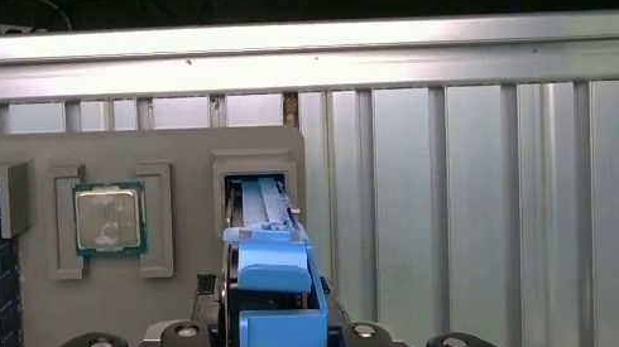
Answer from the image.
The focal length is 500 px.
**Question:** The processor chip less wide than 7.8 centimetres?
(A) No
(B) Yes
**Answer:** (B) Yes

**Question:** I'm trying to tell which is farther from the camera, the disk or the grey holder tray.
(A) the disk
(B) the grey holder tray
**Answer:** (B) the grey holder tray

